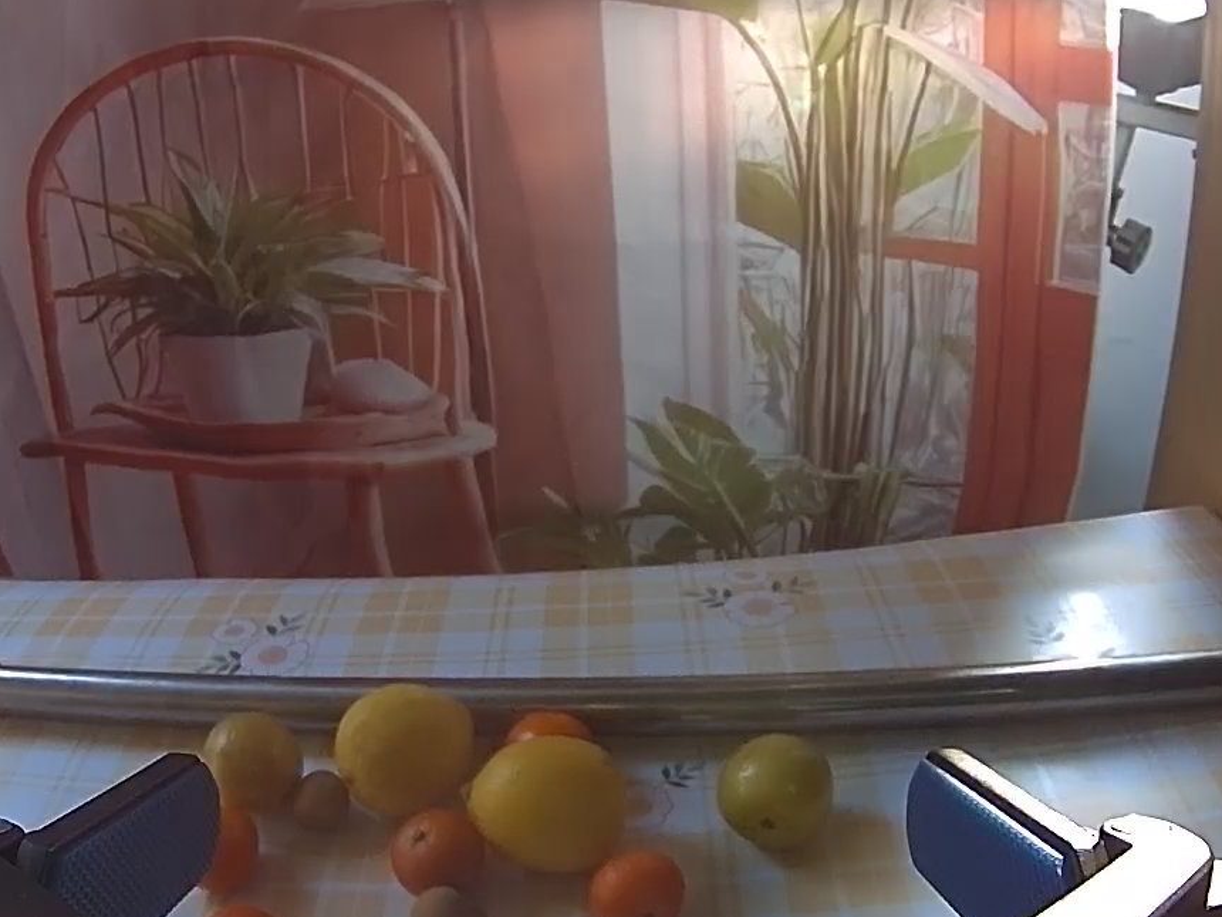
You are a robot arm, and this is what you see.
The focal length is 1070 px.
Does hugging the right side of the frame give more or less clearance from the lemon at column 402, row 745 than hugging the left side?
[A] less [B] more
B

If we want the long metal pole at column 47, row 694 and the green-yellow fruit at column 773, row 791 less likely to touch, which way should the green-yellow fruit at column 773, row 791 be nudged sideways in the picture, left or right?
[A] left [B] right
B

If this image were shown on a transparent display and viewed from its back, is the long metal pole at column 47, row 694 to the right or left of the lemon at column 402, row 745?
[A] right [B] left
A

